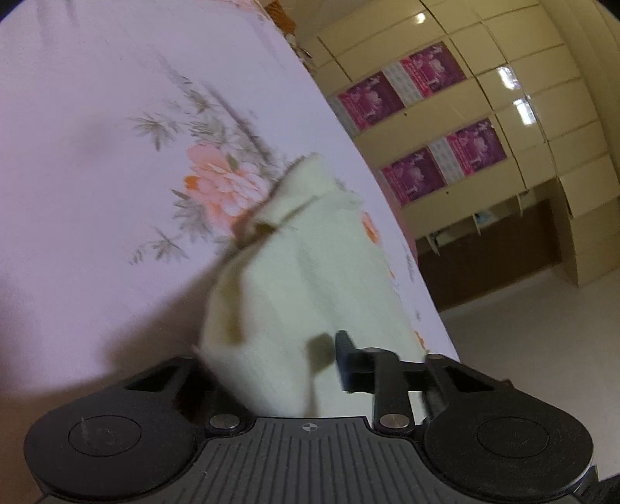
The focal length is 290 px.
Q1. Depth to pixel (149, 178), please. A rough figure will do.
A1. 10 centimetres

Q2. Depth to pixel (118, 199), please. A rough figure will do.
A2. 9 centimetres

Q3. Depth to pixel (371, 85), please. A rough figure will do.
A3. 202 centimetres

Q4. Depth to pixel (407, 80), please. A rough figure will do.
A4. 190 centimetres

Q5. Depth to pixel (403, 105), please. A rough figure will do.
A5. 202 centimetres

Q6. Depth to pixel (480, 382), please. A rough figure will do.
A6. 7 centimetres

